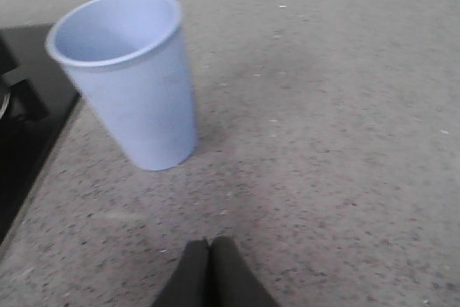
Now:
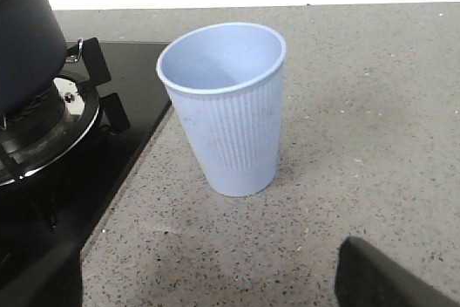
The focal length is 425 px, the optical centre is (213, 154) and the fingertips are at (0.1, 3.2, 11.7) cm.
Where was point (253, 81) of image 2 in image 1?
[149, 48]
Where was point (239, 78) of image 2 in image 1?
[137, 47]
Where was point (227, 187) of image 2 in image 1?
[148, 161]
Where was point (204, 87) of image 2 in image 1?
[100, 59]
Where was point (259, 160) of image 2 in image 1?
[175, 131]
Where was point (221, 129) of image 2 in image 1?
[127, 101]
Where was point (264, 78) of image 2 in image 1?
[161, 45]
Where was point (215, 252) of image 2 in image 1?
[141, 227]
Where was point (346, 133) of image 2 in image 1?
[261, 95]
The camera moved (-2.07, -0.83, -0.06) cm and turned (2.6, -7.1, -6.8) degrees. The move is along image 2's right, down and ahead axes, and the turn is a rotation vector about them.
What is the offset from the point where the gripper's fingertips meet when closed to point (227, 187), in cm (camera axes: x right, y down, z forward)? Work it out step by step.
In image 1: (148, 161)
Lens distortion: small
With the camera's turn undone = (148, 161) rotated by (-2.6, 7.1, 6.8) degrees = (199, 176)
Parallax in x = 199 - 227 = -28 px
Pixels from centre = 199 - 213 = -14 px
Depth = (focal length * move right - pixels from centre * move ahead) / parallax = (425 * (-2.07) - (-14) * (-0.06)) / (-28) = (-879.75 - 0.84) / (-28) = -880.59 / (-28) = 31.4 cm
Right of the camera = (x - centre x) * depth / focal length = (227 - 213) * 31.4 / 425 = 1.0 cm
Down from the camera = (y - centre y) * depth / focal length = (187 - 154) * 31.4 / 425 = 2.4 cm
From the fingertips = (right, down, depth) - fingertips = (1.0, 2.4, 31.4) - (0.1, 3.2, 11.7) = (0.9, -0.8, 19.7) cm
Would the fingertips close on that exact spot? no
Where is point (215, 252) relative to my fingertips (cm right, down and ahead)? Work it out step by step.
In image 1: (141, 227)
Lens distortion: small
With the camera's turn undone = (141, 227) rotated by (-2.6, 7.1, 6.8) degrees = (185, 240)
Parallax in x = 185 - 215 = -30 px
Pixels from centre = 185 - 213 = -28 px
Depth = (focal length * move right - pixels from centre * move ahead) / parallax = (425 * (-2.07) - (-28) * (-0.06)) / (-30) = (-879.75 - 1.68) / (-30) = -881.43 / (-30) = 29.4 cm
Right of the camera = (x - centre x) * depth / focal length = (215 - 213) * 29.4 / 425 = 0.1 cm
Down from the camera = (y - centre y) * depth / focal length = (252 - 154) * 29.4 / 425 = 6.8 cm
From the fingertips = (right, down, depth) - fingertips = (0.1, 6.8, 29.4) - (0.1, 3.2, 11.7) = (0.0, 3.6, 17.7) cm
Would the fingertips close on that exact spot? no
